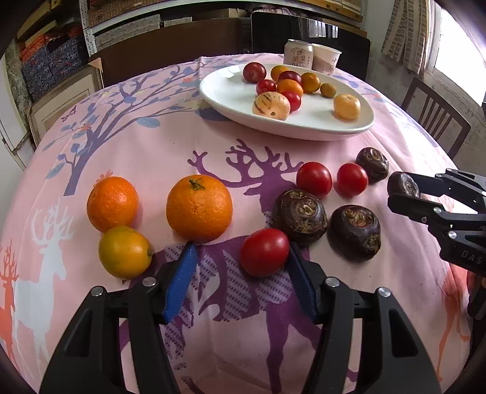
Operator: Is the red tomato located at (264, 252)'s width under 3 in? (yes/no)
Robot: Yes.
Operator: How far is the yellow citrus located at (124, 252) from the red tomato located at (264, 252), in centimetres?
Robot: 8.3 cm.
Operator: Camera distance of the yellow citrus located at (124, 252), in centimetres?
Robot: 9.4 cm.
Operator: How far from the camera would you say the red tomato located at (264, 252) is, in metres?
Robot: 0.101 m.
